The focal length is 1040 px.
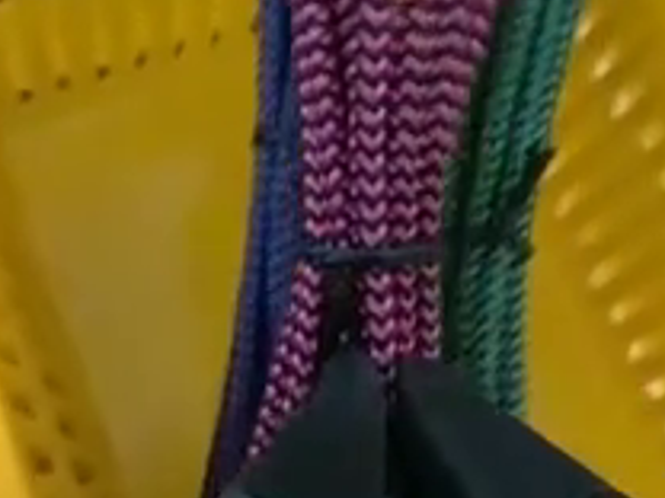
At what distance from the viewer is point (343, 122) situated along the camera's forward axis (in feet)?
0.375

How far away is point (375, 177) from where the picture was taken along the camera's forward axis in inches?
4.49

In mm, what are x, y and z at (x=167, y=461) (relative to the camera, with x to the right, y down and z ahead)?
(-27, 34, 168)

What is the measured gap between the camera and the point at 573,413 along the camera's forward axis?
7.19 inches

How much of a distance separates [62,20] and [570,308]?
0.101 m

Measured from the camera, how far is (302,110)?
0.115m

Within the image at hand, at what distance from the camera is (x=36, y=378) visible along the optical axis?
0.144 meters

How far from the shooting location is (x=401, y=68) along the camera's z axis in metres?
0.113

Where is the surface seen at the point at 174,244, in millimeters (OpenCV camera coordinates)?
(-28, -1, 179)

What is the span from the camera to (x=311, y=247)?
11.5 centimetres

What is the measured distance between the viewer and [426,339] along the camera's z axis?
0.380 feet

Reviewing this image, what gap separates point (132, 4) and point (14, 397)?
0.072 m

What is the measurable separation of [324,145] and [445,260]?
0.78 inches

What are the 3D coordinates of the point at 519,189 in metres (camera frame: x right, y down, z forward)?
(0.022, -0.007, 0.124)

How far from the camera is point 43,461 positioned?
125 millimetres
